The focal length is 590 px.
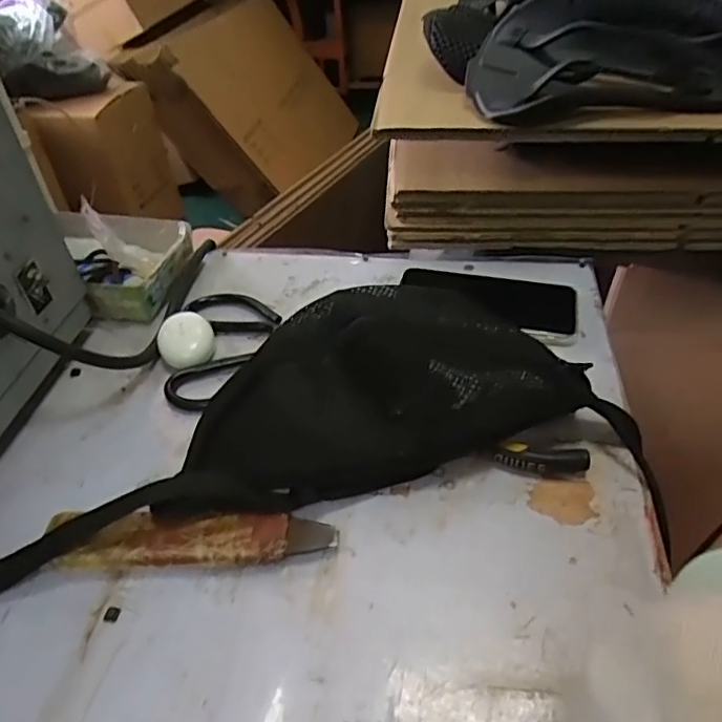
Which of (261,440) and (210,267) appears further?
(210,267)

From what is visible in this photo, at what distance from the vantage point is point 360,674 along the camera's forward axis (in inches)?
12.49

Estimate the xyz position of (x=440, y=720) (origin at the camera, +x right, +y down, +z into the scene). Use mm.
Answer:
(40, 183, 299)

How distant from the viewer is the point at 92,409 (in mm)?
480

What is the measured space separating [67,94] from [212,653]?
1.91 metres

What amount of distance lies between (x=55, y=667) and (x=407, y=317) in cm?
30.1

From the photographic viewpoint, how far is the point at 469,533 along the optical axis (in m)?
0.38

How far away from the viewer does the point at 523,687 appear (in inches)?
12.07

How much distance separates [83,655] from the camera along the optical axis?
334 millimetres

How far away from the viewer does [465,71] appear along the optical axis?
0.58 meters

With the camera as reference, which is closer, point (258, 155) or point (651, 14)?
point (651, 14)

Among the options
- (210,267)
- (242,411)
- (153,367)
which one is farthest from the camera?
(210,267)

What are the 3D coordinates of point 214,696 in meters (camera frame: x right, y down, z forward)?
(-0.078, 0.179, 0.313)

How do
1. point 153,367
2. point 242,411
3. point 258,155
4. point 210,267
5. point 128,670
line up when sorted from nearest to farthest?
point 128,670, point 242,411, point 153,367, point 210,267, point 258,155

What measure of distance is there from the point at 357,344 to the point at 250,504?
124 millimetres

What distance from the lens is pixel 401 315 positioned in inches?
16.25

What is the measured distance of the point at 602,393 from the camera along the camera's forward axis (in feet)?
1.48

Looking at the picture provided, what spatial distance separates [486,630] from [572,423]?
0.552 feet

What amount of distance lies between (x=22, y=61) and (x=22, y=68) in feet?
0.32

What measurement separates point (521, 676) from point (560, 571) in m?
0.07

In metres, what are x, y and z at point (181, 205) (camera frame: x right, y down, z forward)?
(-0.657, -0.569, 2.139)

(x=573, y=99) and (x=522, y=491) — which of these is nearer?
(x=522, y=491)

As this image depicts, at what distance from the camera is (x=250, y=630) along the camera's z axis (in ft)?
1.10
